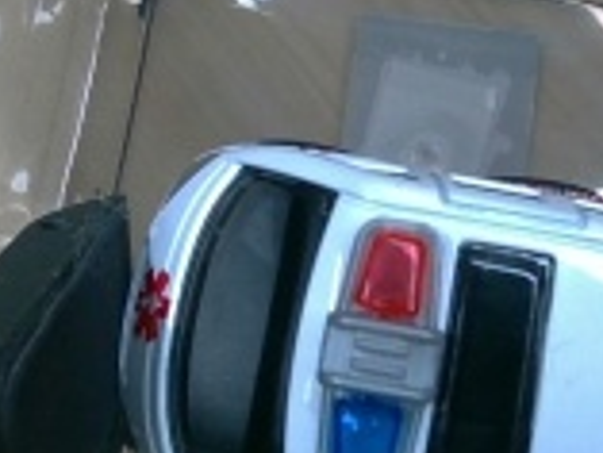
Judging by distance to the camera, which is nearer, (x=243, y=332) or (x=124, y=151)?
(x=243, y=332)

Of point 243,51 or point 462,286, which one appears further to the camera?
point 243,51

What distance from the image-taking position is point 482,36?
227mm

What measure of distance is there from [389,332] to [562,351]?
1.5 cm

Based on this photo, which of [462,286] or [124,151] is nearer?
[462,286]

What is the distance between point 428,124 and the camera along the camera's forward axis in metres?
0.225

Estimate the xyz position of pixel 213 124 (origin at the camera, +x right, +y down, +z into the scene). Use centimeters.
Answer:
(-2.4, -2.8, 23.3)

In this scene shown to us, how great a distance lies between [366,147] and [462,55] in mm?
37

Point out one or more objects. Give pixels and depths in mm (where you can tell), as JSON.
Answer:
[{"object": "toy ambulance", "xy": [428, 358], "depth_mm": 73}, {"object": "clear bin", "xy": [101, 40]}]

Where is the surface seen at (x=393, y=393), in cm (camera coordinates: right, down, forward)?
(0.8, 1.4, 7.3)

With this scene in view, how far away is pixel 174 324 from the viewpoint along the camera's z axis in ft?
0.262

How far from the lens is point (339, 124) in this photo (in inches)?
8.98

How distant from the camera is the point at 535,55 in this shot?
22.5 cm

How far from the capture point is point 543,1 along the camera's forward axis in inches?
9.00

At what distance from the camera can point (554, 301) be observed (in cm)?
7.3

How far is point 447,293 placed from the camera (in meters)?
0.075

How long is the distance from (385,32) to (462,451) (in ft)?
0.571
